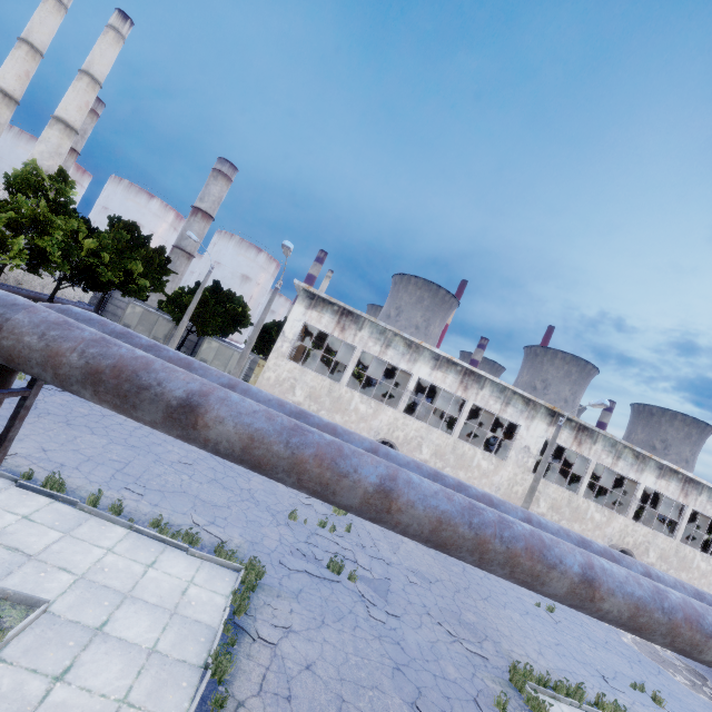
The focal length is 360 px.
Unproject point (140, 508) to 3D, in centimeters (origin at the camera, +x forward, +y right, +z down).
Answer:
(1032, -624, 443)

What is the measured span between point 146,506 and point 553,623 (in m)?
17.5

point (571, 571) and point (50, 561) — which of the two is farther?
point (50, 561)

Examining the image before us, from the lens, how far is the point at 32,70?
134 feet

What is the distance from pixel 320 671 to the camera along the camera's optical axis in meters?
7.70

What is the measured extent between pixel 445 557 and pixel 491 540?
1672 centimetres

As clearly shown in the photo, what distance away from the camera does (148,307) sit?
43062 mm

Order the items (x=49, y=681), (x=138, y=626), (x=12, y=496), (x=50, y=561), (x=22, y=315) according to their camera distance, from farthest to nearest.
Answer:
1. (x=12, y=496)
2. (x=50, y=561)
3. (x=138, y=626)
4. (x=49, y=681)
5. (x=22, y=315)

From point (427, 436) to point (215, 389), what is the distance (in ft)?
70.4

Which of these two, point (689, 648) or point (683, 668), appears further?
point (683, 668)

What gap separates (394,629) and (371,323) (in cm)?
1614

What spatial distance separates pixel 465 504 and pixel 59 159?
5638cm

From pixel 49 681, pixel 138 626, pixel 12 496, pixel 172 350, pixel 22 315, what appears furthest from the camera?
pixel 12 496

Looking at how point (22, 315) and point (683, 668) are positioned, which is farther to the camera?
point (683, 668)

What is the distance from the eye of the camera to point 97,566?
7688mm

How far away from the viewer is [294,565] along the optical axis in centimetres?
1095

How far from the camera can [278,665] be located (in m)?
7.36

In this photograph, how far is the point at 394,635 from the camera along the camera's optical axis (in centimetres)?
998

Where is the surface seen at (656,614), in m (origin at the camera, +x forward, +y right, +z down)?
(3.51, 2.97, 2.55)

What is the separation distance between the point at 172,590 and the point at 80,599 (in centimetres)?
177

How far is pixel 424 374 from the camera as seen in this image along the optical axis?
23281 mm

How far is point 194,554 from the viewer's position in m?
9.38

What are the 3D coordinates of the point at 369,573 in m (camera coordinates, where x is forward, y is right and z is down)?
(12.71, 0.50, 7.77)
